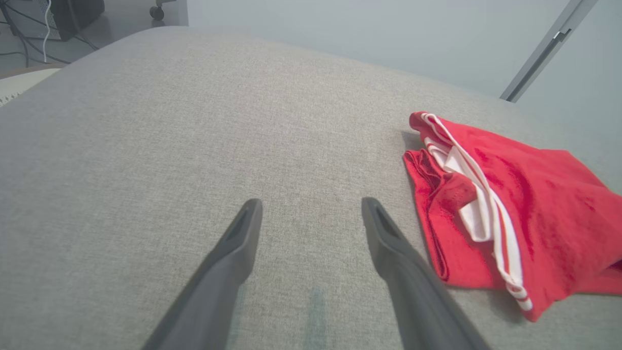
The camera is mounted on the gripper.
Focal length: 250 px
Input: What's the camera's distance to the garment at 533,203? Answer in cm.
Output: 18.5 cm
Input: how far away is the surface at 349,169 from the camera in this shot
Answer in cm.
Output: 21.3 cm
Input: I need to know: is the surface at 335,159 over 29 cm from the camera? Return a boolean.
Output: false
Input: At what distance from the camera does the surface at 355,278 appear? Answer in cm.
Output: 15.9 cm
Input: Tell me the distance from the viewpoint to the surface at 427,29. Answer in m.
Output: 0.609 m
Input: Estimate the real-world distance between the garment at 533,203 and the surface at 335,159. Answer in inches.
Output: 6.2 in
